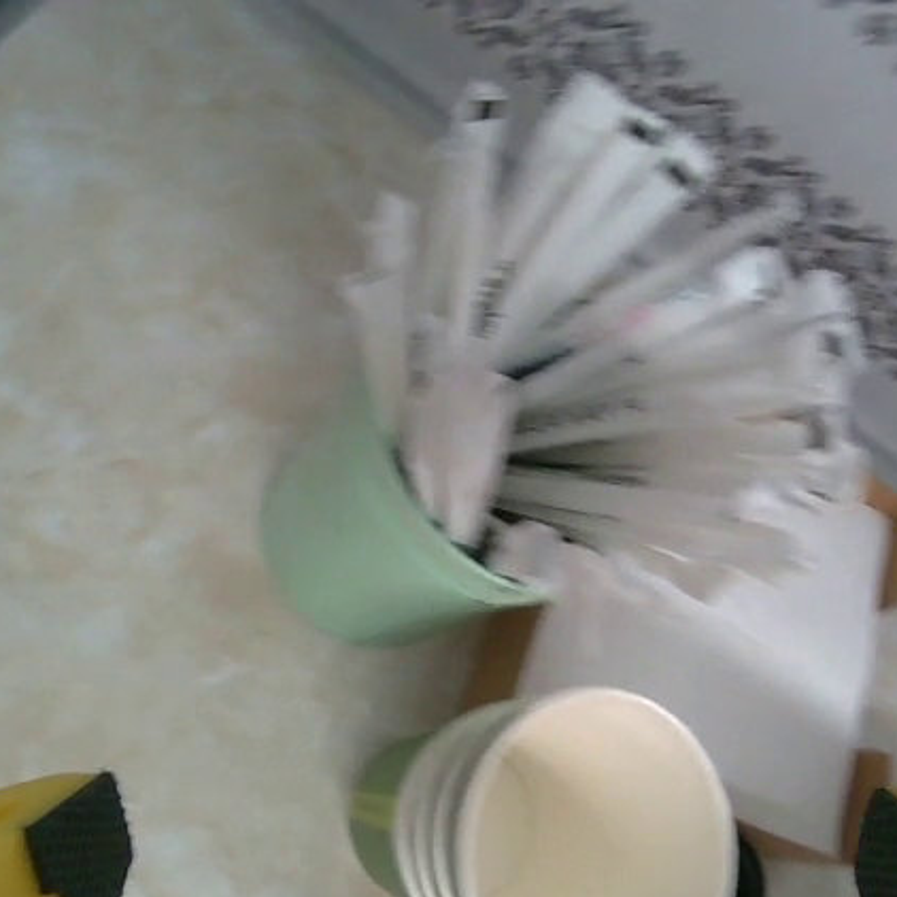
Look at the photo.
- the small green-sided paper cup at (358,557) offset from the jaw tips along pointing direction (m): 0.18
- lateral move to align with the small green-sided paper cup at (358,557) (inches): 2 to the left
